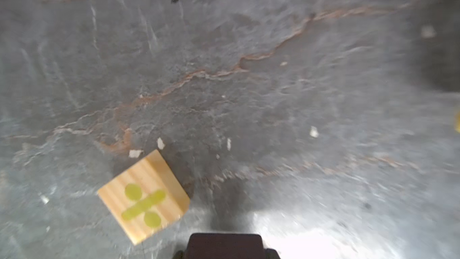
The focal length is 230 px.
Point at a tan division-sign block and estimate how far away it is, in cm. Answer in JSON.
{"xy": [144, 196], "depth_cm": 10.2}
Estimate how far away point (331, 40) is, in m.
0.10
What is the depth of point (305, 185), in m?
0.11
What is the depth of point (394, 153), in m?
0.10
